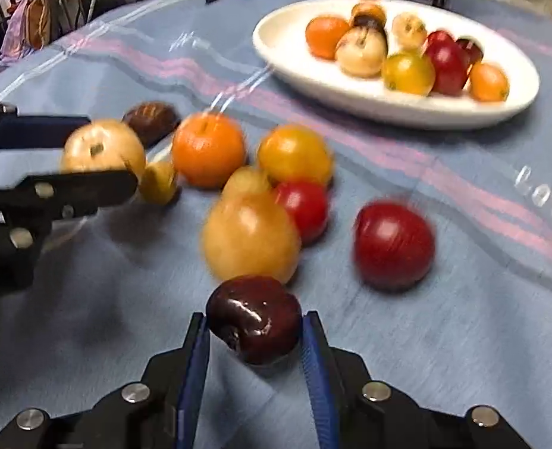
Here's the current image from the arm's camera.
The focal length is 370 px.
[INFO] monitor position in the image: not in view
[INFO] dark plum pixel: (255, 318)
